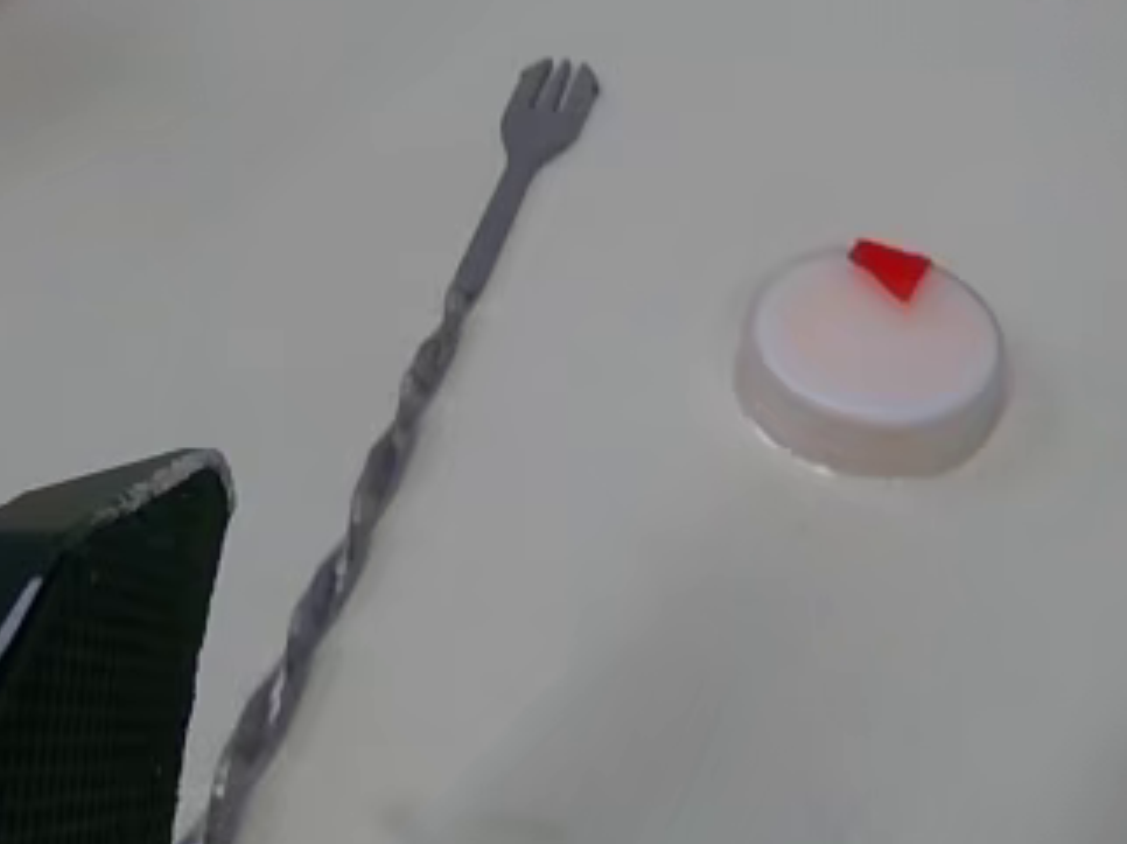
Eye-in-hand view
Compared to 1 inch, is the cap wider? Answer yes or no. Yes
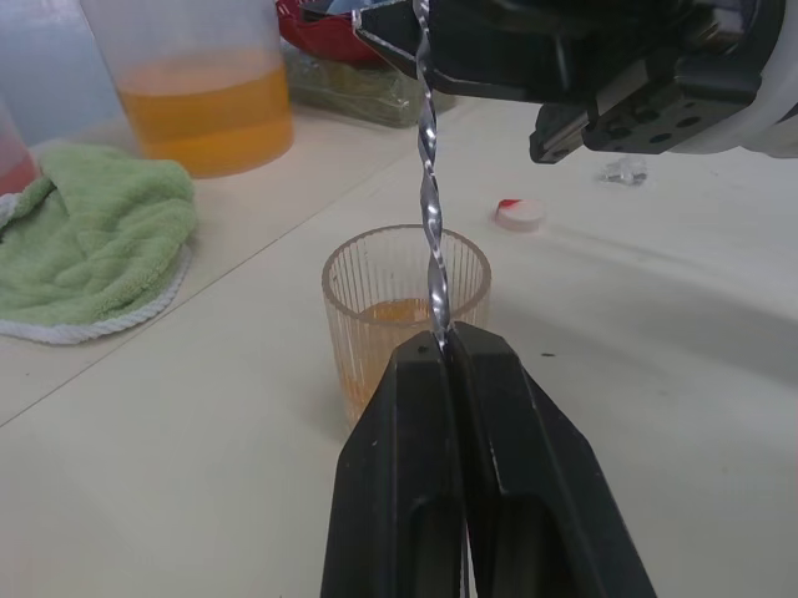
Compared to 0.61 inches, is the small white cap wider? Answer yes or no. Yes
